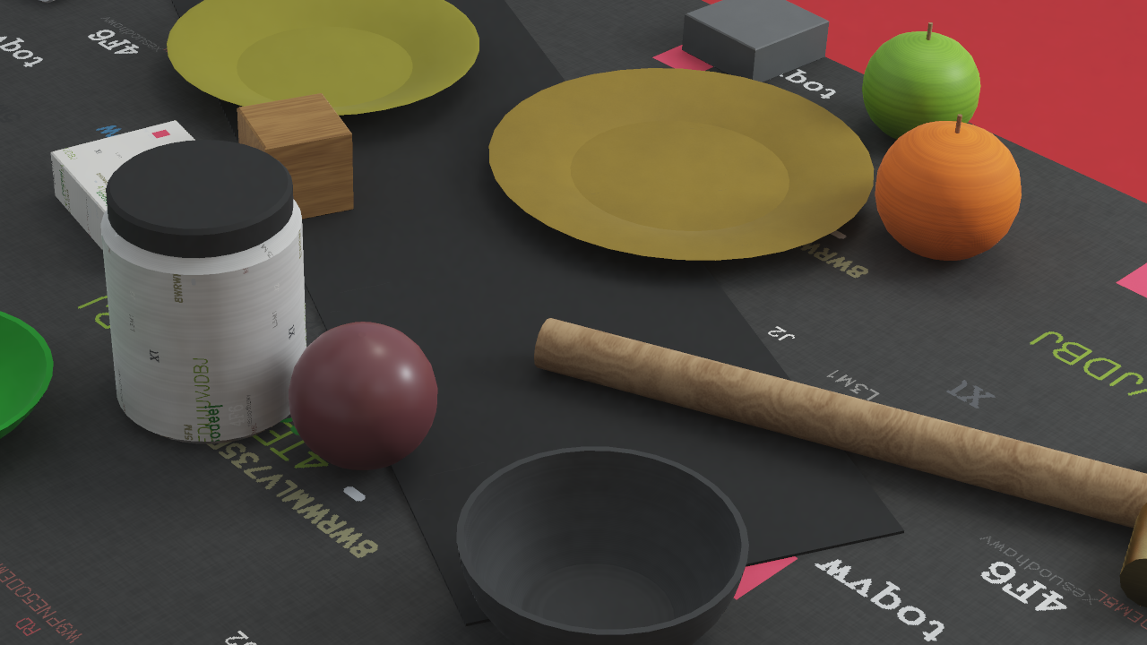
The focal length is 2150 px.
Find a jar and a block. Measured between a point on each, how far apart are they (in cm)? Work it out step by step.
Jar: pixel (204, 289), depth ≈ 93.3 cm
Block: pixel (305, 150), depth ≈ 112.7 cm
Difference in the image plane ≈ 7.9 cm
Depth difference = 112.7 − 93.3 = 19.4 cm
Total distance = √(difference in the image plane² + depth difference²) = √(7.9² + 19.4²) = 20.9 cm
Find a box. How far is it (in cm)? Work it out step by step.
Location: (754, 37)
Edge pixels: (683, 41), (826, 41)
Size in the image = 826 − 683 = 143 px
Physical size ≈ 8.9 cm
Depth = focal length × physical size ÷ size in the image = 2150 × 8.9 ÷ 143 = 133.8 cm
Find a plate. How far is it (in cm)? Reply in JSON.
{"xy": [681, 164], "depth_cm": 120.9}
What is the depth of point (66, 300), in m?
1.080
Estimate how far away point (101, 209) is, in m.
1.101
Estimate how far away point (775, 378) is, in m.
1.003
